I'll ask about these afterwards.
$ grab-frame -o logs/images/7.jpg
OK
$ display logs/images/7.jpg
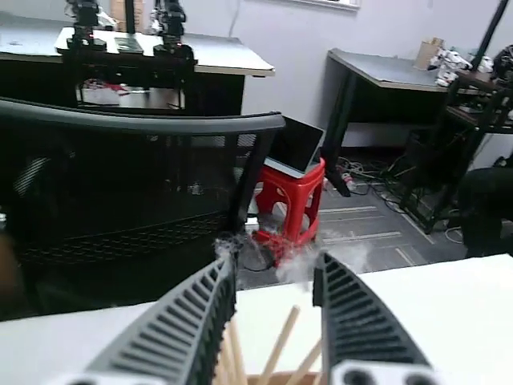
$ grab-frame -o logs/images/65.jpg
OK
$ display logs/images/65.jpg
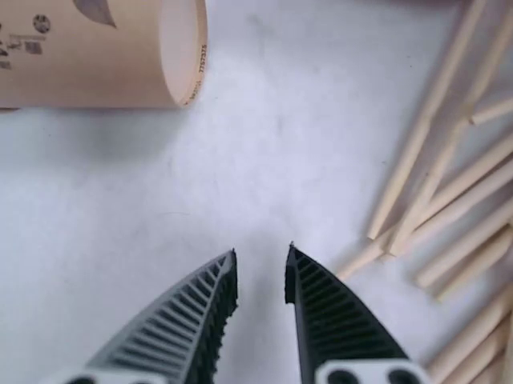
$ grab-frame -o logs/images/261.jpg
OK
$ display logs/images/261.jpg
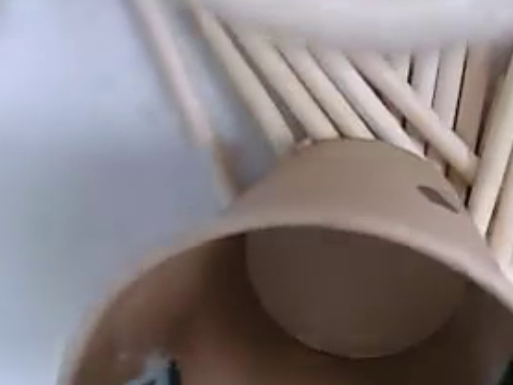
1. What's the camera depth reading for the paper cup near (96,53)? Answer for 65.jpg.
approx. 5.2 inches
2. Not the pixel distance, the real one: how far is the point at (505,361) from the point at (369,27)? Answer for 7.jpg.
approx. 78.3 inches
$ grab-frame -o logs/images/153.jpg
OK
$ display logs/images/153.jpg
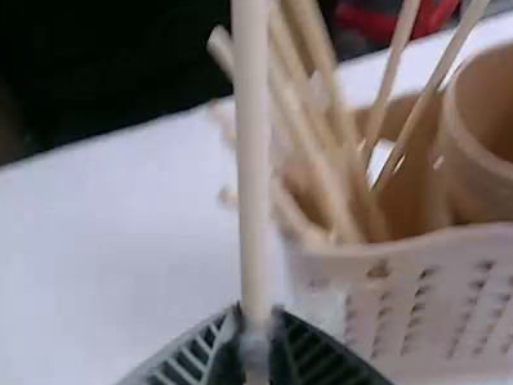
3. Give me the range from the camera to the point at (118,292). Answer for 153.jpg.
approx. 15.4 inches
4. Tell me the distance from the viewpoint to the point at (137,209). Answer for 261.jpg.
approx. 8.4 inches
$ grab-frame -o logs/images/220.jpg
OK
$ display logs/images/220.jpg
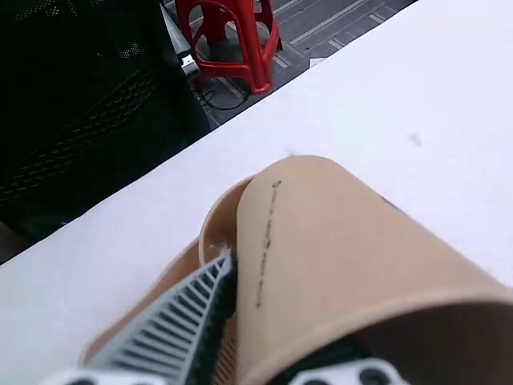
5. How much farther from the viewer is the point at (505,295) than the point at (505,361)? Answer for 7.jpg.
approx. 3.6 inches
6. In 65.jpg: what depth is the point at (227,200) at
approx. 6.9 inches
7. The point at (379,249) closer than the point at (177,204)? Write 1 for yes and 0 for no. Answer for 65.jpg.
1
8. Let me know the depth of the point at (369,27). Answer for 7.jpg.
approx. 80.2 inches
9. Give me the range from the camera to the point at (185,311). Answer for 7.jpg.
approx. 3.8 inches
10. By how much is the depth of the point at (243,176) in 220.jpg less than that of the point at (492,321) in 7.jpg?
3.6 inches
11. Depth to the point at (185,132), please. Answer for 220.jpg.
approx. 29.4 inches
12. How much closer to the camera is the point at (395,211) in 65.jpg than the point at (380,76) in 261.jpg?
1.6 inches
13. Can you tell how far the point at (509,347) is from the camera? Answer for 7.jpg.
approx. 17.9 inches
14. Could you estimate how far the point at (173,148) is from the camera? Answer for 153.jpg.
approx. 17.8 inches
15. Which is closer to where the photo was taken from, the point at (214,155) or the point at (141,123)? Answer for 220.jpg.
the point at (214,155)
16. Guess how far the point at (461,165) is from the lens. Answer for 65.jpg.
approx. 6.2 inches
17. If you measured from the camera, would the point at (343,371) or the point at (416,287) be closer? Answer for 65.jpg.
the point at (343,371)
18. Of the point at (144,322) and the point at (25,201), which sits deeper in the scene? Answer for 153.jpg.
the point at (25,201)
